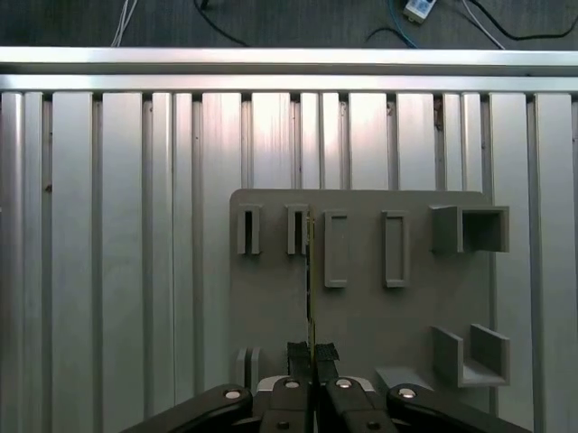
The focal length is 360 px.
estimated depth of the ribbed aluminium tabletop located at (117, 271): 28.2 cm
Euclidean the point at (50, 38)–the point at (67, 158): 115.9 cm
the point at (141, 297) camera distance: 28.2 cm
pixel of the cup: No cup visible
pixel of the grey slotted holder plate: (369, 316)
